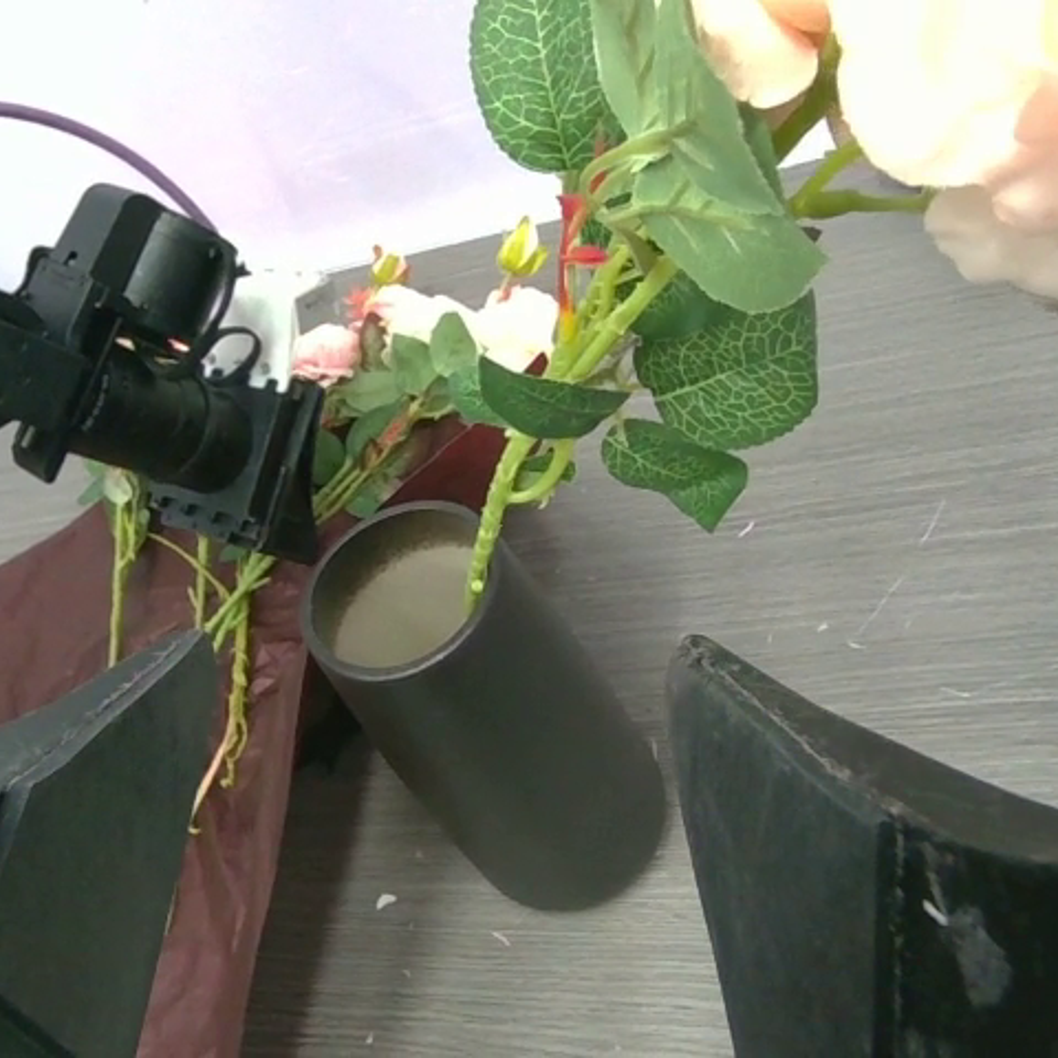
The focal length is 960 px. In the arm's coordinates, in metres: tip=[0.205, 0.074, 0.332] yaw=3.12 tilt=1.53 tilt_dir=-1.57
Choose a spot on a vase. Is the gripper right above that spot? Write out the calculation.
Vase: at (472, 688)
Spot straight below the gripper: (738, 1033)
Offset right in the image ≈ -0.040 m
Offset up in the image ≈ 0.068 m
Image right, in the arm's axes = (cos(yaw), sin(yaw)) = (cos(3.12), sin(3.12)) = (-1.000, 0.022)
Image up, in the arm's axes = (-sin(yaw), cos(yaw)) = (-0.022, -1.000)
Move = offset right × image right + offset up × image up = -0.040 × (-1.000, 0.022) + 0.068 × (-0.022, -1.000) = (0.039, -0.069) m
New position = tip + move = (0.205, 0.074) + (0.039, -0.069) = (0.244, 0.005) m
Distance to move = √(0.039² + (-0.069)²) = 0.079 m
Lined up (within 0.02 m)? 0.079 ≥ 0.02, so no
